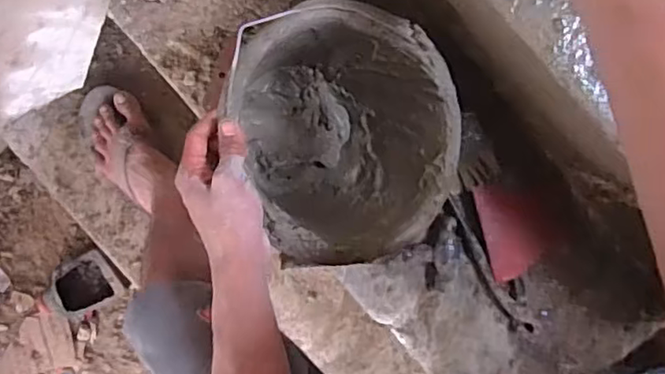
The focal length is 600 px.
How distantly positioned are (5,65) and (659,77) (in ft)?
2.490

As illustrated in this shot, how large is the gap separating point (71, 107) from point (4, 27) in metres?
0.299

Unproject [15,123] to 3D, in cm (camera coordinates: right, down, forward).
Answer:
(-54.2, -10.6, 95.8)

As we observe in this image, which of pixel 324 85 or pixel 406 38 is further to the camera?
pixel 324 85

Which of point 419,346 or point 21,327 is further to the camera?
point 21,327

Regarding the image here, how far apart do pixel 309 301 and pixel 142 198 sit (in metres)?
0.337

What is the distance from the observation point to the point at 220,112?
1.768 feet

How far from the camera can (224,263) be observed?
49.7cm

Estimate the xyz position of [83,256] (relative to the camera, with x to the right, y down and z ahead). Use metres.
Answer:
(-0.526, 0.148, 1.221)

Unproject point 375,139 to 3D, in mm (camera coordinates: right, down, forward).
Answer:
(48, -57, 725)

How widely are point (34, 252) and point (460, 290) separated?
0.953 meters

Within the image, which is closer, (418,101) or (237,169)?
(237,169)

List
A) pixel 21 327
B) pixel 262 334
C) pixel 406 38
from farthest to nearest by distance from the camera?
1. pixel 21 327
2. pixel 406 38
3. pixel 262 334

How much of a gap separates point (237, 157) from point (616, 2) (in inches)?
11.81

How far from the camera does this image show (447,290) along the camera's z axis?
0.802m

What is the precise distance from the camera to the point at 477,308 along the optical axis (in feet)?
2.671

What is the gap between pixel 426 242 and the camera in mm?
779

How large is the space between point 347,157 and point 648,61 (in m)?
0.407

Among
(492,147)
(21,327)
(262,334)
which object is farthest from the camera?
(21,327)

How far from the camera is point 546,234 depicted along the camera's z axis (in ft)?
2.657

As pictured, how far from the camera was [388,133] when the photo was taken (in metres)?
0.714

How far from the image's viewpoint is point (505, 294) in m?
0.810

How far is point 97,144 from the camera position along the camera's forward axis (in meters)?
0.957
